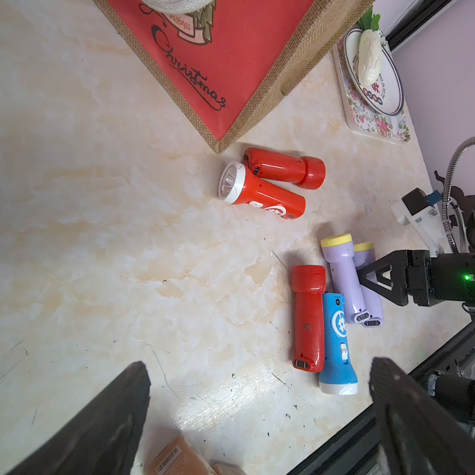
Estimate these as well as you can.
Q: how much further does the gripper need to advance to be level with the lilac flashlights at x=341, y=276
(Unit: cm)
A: The lilac flashlights at x=341, y=276: 25.3 cm.
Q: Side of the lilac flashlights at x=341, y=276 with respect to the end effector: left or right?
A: Right.
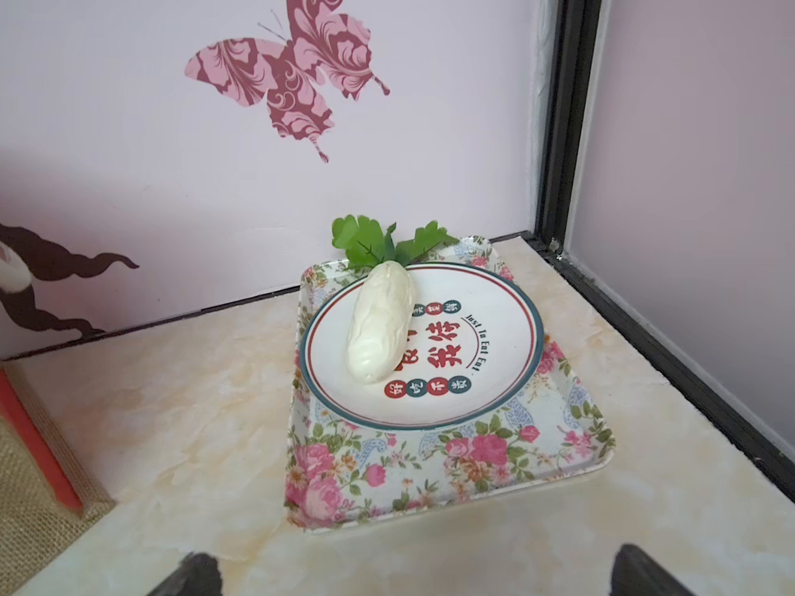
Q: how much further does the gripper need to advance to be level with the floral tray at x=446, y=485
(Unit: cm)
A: The floral tray: 13.8 cm.
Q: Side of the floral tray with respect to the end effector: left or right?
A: Right.
